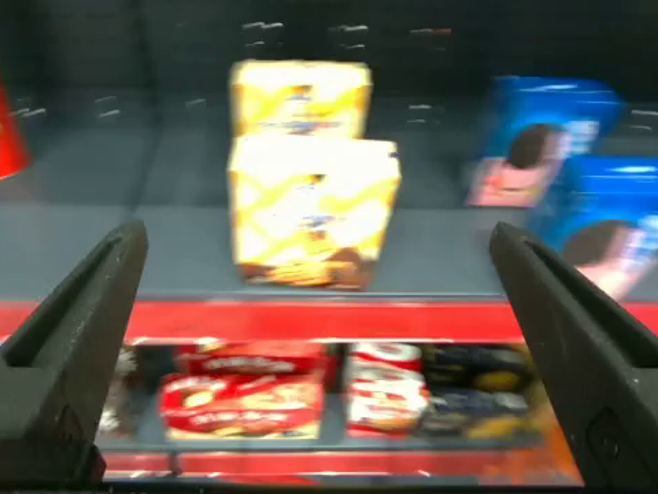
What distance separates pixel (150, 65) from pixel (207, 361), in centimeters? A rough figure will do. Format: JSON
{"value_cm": 42}
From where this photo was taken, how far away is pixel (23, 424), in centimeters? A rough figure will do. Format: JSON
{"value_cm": 6}
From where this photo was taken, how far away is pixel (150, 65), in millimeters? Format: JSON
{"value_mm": 505}
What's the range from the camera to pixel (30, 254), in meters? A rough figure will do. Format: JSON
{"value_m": 0.39}
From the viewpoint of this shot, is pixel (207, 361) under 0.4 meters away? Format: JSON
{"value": false}
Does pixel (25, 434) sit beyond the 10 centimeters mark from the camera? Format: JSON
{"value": false}
